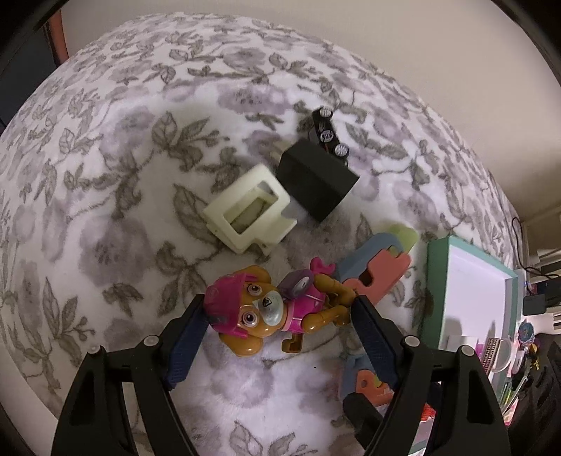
**How far is the spot at <131, 104> from me, looking through this camera?
1. 8.4 cm
2. 28.4 cm
3. 15.4 cm
4. 4.5 cm**
3.

**How far is the spot at <331, 66> from me, looking through this camera?
1. 79.8 cm
2. 23.8 cm
3. 53.3 cm
4. 35.7 cm**
2.

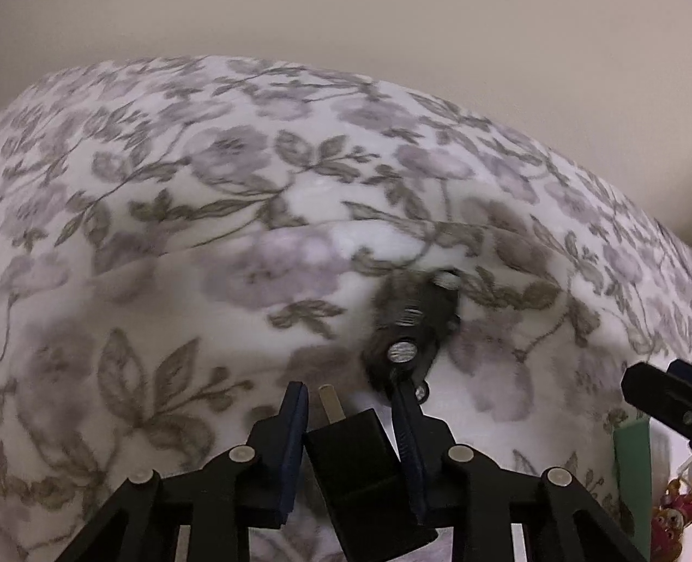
**How far is the spot at <446, 100> from me, looking through this camera?
1. 8.7 cm
2. 16.8 cm
3. 32.5 cm
4. 4.5 cm**
3.

**How far is the spot at <351, 284> from me, looking through this camera?
1. 17.3 cm
2. 8.6 cm
3. 4.2 cm**
1.

